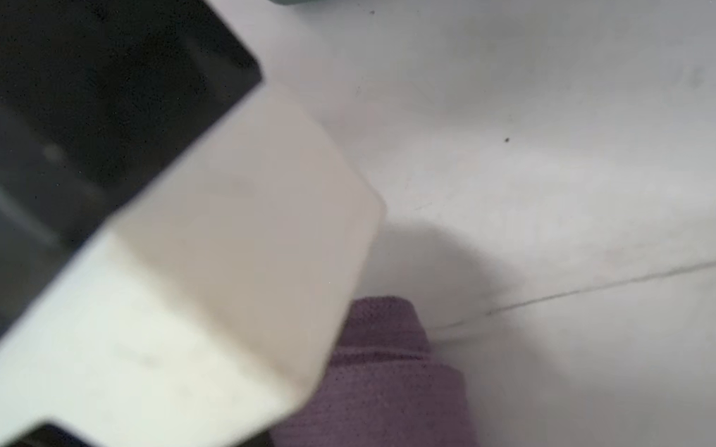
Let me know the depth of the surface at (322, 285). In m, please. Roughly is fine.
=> Approximately 0.05m.
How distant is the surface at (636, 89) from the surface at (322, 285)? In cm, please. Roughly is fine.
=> Approximately 9cm.
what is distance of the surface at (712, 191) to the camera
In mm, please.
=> Approximately 88mm.
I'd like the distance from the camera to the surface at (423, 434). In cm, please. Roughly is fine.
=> Approximately 9cm.
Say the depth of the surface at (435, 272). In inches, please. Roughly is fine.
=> Approximately 5in.
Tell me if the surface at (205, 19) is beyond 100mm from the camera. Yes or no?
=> No.
